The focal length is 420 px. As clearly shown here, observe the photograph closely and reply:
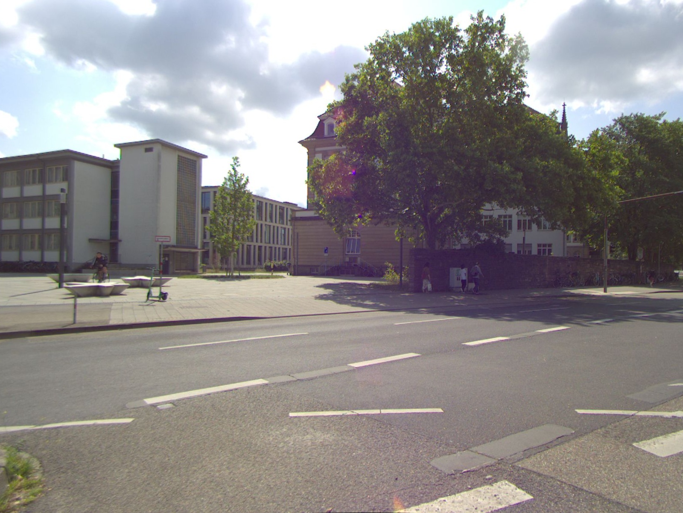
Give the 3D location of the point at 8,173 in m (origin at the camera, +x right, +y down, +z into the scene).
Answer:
(-35.06, -8.44, 46.77)

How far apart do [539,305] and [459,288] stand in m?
8.07

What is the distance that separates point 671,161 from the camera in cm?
3797

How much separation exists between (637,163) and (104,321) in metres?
46.1

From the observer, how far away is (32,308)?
1301 centimetres

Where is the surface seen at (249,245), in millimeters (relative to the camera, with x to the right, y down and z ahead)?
(-16001, -1799, 74555)

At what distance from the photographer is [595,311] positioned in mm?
13361

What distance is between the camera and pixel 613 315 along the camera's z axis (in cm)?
1211

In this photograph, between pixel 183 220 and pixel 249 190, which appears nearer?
pixel 249 190

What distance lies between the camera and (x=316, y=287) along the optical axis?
22.6 meters

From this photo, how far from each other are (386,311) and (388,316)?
1.29 m

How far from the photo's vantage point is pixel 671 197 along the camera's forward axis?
37.4 metres

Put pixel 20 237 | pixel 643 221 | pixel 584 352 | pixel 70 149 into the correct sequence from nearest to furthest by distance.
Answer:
pixel 584 352, pixel 643 221, pixel 70 149, pixel 20 237

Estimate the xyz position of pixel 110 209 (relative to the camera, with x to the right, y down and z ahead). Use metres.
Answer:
(-24.58, -4.83, 46.63)

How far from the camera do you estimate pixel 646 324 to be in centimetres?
1023

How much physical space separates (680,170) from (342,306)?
40.6 m

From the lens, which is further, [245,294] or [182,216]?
[182,216]

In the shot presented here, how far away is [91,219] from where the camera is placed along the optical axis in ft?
146

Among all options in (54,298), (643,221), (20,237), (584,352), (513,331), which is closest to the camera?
(584,352)

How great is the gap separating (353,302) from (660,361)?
11.2m

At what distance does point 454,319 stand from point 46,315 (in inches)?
439

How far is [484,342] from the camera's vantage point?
312 inches

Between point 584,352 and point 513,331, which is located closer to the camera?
point 584,352
